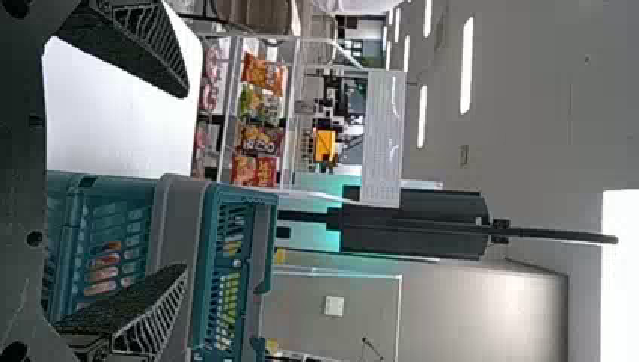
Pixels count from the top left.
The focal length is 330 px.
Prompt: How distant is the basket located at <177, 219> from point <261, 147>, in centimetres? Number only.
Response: 131.5

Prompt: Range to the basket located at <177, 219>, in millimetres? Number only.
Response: 312

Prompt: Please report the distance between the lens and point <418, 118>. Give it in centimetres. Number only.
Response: 623.7

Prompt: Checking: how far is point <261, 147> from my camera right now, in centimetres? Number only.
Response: 160.3

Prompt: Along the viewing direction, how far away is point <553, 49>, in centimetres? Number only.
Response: 255.2

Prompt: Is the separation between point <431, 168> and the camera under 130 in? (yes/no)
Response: No.

